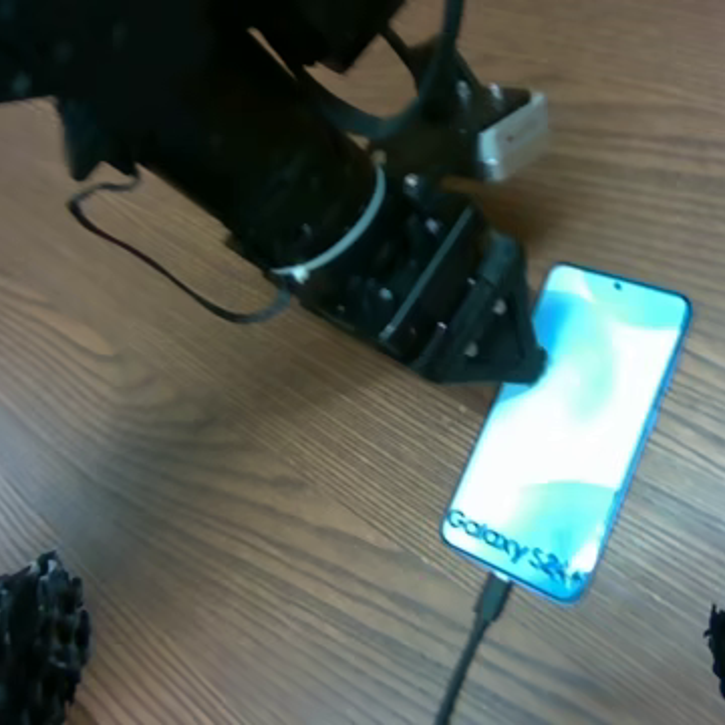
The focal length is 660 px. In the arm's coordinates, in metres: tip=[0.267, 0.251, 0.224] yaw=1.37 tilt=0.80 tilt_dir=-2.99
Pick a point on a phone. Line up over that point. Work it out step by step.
Phone: at (528, 522)
Going straight down, the gripper lands at: (583, 576)
Gap right in the image ≈ -0.024 m
Gap up in the image ≈ 0.025 m
Image right, in the arm's axes = (cos(yaw), sin(yaw)) = (cos(1.37), sin(1.37)) = (0.199, 0.980)
Image up, in the arm's axes = (-sin(yaw), cos(yaw)) = (-0.980, 0.199)
Move = gap right × image right + gap up × image up = -0.024 × (0.199, 0.980) + 0.025 × (-0.980, 0.199) = (-0.029, -0.019) m
Target = tip + move = (0.267, 0.251) + (-0.029, -0.019) = (0.238, 0.232) m
Length of the move = √((-0.029)² + (-0.019)²) = 0.035 m
Lined up before the move (within 0.02 m)? 0.035 ≥ 0.02, so no
